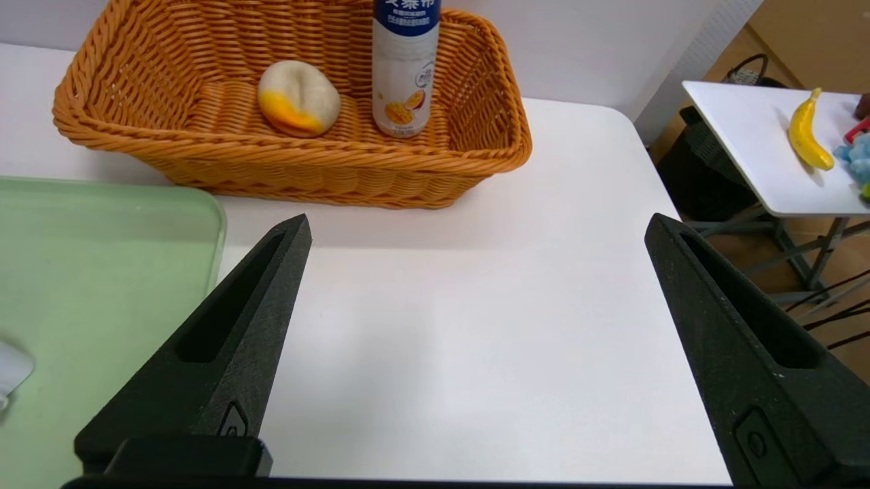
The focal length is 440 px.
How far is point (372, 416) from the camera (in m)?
0.27
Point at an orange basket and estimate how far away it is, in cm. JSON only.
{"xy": [155, 96], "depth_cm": 33.1}
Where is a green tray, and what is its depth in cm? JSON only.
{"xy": [113, 246], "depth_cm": 29.7}
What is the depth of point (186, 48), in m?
0.37
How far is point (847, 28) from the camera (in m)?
2.28
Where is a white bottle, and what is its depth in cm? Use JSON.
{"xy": [391, 90], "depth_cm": 34.9}
